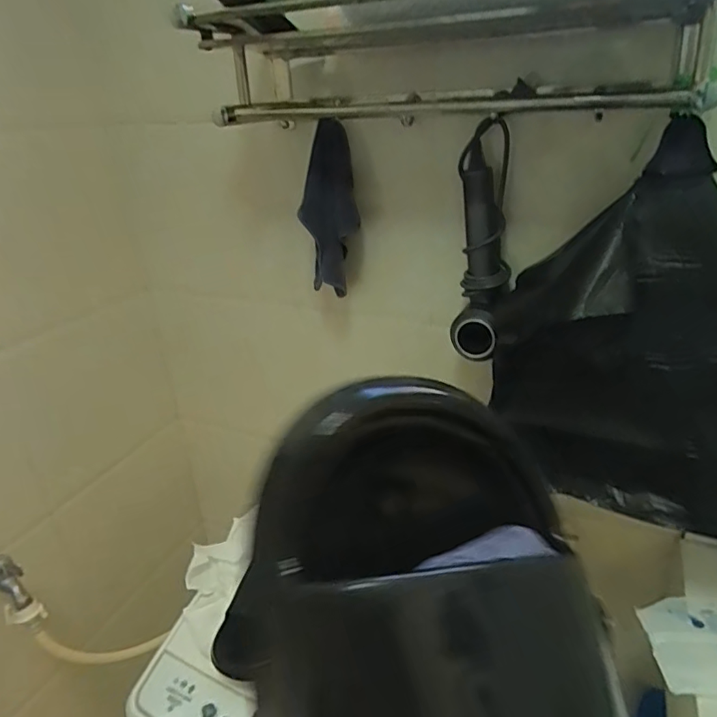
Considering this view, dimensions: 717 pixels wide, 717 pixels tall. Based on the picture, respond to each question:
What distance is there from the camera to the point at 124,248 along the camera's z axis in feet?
3.656

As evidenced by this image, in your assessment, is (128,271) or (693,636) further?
(128,271)

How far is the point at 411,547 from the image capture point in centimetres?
18.2

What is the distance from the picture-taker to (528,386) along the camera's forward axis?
0.662 meters

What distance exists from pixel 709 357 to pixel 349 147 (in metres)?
0.504

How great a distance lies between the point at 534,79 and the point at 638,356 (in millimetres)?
363

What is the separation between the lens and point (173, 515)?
3.409 feet

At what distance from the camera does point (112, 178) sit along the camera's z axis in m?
1.014

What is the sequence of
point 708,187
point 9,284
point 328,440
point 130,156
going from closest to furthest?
point 328,440, point 708,187, point 9,284, point 130,156

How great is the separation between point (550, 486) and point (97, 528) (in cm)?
81.3

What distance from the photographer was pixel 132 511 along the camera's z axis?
1.009 meters

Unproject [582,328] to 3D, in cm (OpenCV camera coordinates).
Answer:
(26.2, -3.6, 62.0)

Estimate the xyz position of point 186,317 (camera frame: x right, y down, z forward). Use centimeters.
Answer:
(-38.0, -9.1, 116.9)

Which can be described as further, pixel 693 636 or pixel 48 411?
pixel 48 411

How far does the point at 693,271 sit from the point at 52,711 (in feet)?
4.034

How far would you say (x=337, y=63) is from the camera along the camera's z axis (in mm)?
748

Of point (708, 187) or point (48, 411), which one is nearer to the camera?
point (708, 187)

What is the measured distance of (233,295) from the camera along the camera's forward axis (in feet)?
3.692

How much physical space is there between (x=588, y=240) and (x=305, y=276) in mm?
616

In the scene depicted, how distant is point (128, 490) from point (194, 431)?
247mm

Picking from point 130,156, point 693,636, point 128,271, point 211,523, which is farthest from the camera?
point 211,523

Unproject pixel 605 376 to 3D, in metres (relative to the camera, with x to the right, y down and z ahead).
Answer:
(0.287, 0.021, 0.615)

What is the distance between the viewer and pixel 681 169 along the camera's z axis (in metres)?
0.527
